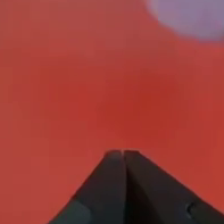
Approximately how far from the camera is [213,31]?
0.778ft

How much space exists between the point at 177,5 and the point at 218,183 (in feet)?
0.525

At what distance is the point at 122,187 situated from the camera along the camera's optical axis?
0.275 feet

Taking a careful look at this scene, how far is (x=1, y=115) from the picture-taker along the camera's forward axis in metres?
0.298

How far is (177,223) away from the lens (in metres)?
0.067

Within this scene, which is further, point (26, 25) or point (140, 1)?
point (140, 1)

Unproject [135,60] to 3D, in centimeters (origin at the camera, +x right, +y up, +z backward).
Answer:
(2.2, 4.7, -34.7)

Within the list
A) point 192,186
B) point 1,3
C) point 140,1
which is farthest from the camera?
point 140,1

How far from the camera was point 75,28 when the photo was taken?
13.61 inches

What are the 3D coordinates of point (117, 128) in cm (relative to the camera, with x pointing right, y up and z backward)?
(0.4, -1.4, -31.7)

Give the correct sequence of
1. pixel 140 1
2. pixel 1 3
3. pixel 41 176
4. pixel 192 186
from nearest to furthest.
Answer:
pixel 41 176, pixel 192 186, pixel 1 3, pixel 140 1

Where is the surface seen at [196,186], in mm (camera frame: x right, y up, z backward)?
(69, -61, -312)

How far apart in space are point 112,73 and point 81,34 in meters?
0.047

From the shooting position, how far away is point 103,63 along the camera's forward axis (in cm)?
33.8

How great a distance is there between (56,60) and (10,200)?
12.8 cm

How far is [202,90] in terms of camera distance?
35.1cm

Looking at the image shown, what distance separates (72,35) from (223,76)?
0.149 m

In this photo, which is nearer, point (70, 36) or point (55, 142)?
point (55, 142)

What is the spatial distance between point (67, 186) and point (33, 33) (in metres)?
0.142

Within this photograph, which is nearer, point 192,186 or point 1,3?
point 192,186

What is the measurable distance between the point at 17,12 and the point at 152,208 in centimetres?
30.3

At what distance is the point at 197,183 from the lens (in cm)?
31.4

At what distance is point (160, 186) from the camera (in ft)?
0.273
